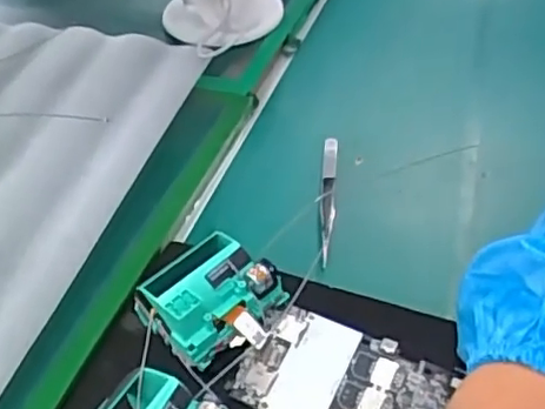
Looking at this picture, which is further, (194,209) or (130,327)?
(194,209)

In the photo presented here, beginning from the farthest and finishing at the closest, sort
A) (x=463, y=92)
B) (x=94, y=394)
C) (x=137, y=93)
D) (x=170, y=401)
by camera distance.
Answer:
(x=463, y=92) → (x=137, y=93) → (x=94, y=394) → (x=170, y=401)

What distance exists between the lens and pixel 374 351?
391 millimetres

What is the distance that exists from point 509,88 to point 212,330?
2.654ft

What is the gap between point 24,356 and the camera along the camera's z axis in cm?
38.2

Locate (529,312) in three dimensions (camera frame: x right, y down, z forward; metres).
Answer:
(0.114, 0.047, 0.328)

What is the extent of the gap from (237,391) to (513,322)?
5.68 inches

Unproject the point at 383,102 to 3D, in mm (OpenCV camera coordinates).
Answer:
(155, -146, 979)

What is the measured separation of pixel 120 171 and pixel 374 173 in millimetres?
593

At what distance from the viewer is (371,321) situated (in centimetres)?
40.3

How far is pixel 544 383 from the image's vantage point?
0.30 m

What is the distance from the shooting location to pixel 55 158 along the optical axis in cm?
50.7

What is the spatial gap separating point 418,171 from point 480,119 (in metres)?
0.12

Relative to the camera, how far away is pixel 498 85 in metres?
1.04

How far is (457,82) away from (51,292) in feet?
2.55

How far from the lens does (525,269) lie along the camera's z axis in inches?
13.03

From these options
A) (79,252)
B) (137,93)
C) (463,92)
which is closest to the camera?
(79,252)

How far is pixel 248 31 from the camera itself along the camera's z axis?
2.048ft

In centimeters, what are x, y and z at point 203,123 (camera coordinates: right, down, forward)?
(-5.6, -6.5, 54.0)

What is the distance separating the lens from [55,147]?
0.52 m

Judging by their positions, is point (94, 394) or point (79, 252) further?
point (79, 252)

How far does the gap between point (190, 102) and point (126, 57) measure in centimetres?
9.3

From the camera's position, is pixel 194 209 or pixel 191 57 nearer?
pixel 194 209
